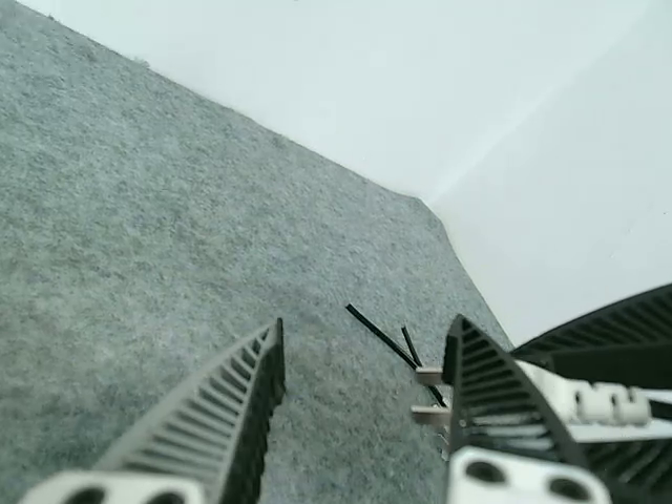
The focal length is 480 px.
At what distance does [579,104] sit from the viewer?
571mm

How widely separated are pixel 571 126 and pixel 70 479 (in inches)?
24.71

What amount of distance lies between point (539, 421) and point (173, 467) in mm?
64

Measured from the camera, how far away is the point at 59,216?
0.22 meters

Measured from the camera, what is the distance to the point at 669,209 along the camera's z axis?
47.7 centimetres

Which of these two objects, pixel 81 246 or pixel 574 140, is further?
pixel 574 140

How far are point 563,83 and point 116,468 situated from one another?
653 millimetres

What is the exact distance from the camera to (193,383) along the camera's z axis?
0.318 feet

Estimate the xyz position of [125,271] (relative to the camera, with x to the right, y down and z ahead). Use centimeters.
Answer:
(-9.5, 1.1, 22.9)

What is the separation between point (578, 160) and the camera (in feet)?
1.83

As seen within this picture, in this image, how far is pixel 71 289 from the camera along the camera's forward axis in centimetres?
20.6

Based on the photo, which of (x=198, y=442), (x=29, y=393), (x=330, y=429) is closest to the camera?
(x=198, y=442)

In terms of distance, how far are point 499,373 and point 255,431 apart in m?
0.05

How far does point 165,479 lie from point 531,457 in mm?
58

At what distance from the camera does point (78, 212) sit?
0.23 metres

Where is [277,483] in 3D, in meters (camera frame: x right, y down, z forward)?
(-0.021, 0.106, 0.217)

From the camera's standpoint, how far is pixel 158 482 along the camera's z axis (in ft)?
0.24

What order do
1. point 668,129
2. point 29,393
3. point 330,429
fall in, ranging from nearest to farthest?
point 29,393 → point 330,429 → point 668,129

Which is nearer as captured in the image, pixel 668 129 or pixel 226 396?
pixel 226 396

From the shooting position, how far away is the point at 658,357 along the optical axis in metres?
0.12

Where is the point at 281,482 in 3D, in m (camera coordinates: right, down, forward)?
(-0.019, 0.107, 0.219)

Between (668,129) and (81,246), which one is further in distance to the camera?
(668,129)

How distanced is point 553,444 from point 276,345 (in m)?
0.07
